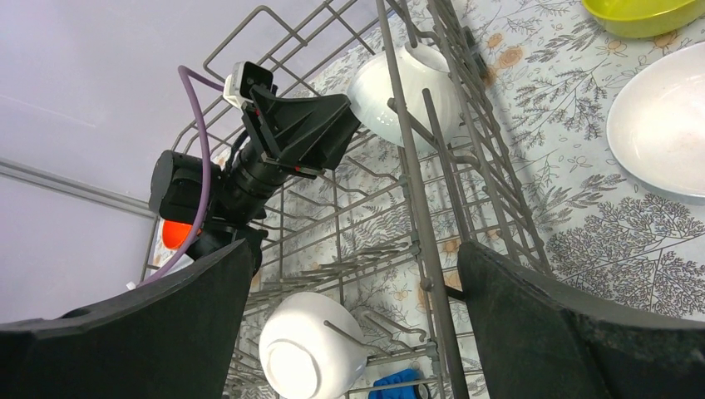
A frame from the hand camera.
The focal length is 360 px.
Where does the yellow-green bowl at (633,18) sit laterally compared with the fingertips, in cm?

Around 24.2 cm to the right.

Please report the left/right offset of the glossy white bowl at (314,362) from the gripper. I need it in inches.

Should be 1.4 in to the left.

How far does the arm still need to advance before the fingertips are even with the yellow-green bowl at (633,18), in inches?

Approx. 9.5 in.

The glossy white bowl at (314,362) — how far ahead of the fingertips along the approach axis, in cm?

Around 1.3 cm forward.

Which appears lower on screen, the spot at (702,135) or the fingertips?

In the photo, the fingertips appear lower than the spot at (702,135).

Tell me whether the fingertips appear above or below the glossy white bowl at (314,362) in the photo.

In the photo, the fingertips are above the glossy white bowl at (314,362).

